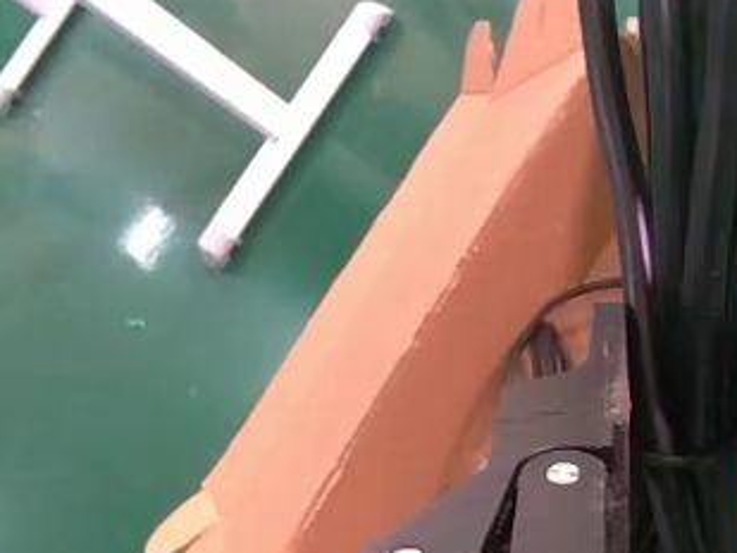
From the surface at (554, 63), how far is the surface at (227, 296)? 140 centimeters
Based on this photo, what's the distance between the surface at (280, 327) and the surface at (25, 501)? 55 centimeters
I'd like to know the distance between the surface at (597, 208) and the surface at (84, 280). 177 centimeters
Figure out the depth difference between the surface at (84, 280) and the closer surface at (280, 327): 38 centimeters
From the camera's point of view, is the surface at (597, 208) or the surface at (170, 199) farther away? the surface at (170, 199)
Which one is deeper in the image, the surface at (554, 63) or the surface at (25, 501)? the surface at (25, 501)
